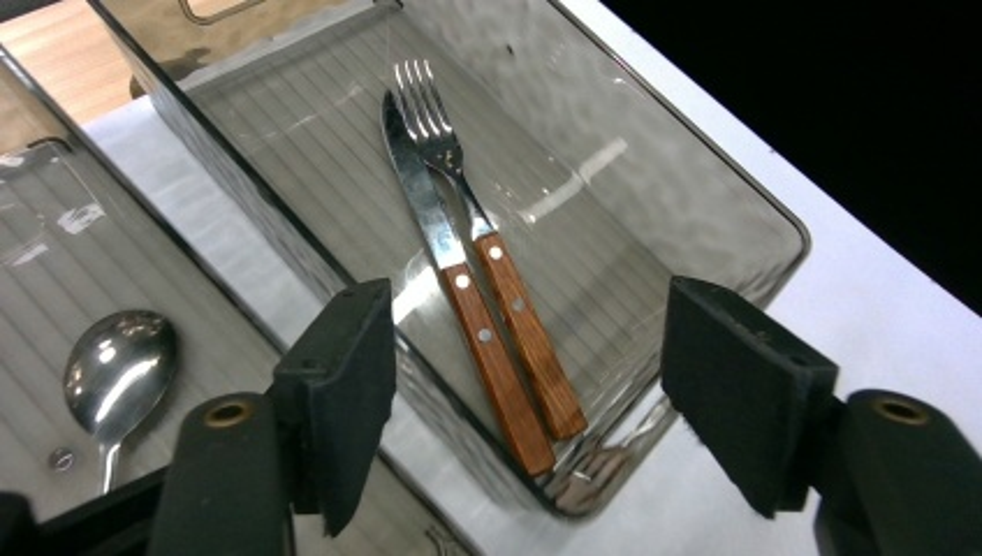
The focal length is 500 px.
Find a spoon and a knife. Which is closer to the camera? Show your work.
Spoon: at (119, 374), depth ≈ 19.2 cm
Knife: at (422, 209), depth ≈ 25.1 cm
Depths: 19.2 < 25.1
Closer: spoon
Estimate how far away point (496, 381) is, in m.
0.215
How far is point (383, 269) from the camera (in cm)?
23.8
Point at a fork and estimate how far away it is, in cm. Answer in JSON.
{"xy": [448, 151], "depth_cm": 26.7}
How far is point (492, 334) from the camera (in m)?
0.224
